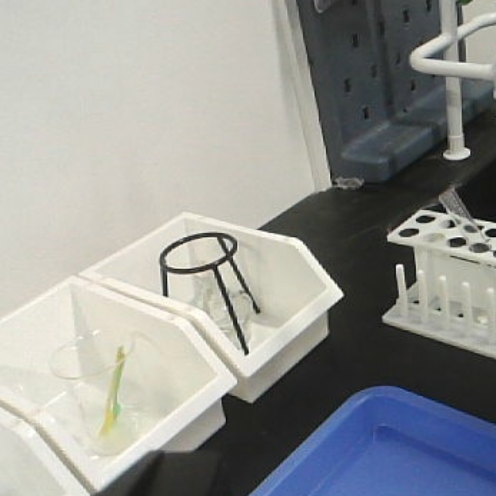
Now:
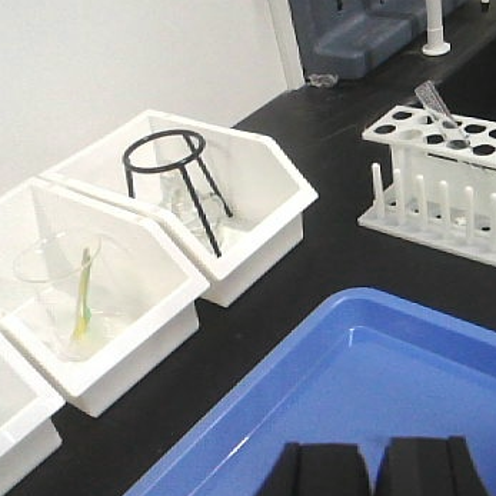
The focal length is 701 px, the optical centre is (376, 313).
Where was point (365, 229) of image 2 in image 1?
[388, 326]
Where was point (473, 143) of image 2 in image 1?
[494, 247]
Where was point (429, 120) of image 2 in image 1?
[451, 224]
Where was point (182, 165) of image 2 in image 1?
[215, 266]
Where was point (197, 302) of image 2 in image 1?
[224, 398]
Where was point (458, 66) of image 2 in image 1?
[478, 170]
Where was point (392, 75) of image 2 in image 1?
[414, 178]
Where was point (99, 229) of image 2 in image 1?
[133, 326]
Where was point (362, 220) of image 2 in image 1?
[386, 318]
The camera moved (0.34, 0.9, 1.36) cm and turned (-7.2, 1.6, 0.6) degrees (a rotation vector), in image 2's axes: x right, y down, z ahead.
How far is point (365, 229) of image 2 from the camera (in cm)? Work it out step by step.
Match in image 1: (388, 326)
Lens distortion: small
Without the rotation = (388, 326) rotated by (7.2, -1.6, -0.6) degrees = (368, 238)
Disparity in y = 238 - 229 = 9 px, too small to triangulate
Depth ≈ 76.7 cm
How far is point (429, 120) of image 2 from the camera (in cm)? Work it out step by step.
Match in image 1: (451, 224)
Lens distortion: small
Without the rotation = (451, 224) rotated by (7.2, -1.6, -0.6) degrees = (431, 132)
Disparity in y = 132 - 120 = 12 px
Pixels from centre = 132 - 313 = -181 px
Depth = (focal length * move down - pixels from centre * move ahead) / disparity = (701 * 0.9 - (-181) * 1.36) / 12 = (630.9 - (-246.16)) / 12 = 877.06 / 12 = 73.1 cm
